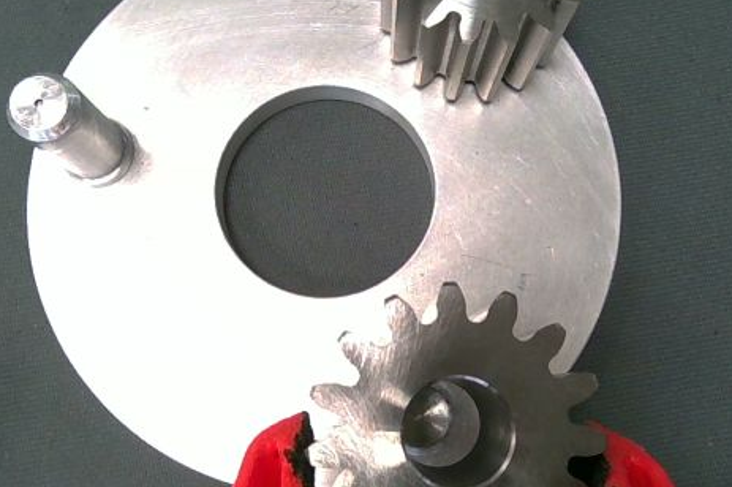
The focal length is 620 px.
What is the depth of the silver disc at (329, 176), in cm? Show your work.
Real size ≈ 13.5 cm
Edges: (35, 275), (592, 89)
Size in pixels = √((592 − 35)² + (275 − 89)²) = 587 px
Distance from the camera = focal length × real size / size in pixels = 620 × 13.5 / 587 = 14.3 cm
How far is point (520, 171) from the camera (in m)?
0.142
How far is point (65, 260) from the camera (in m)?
0.137
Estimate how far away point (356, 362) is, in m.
0.083
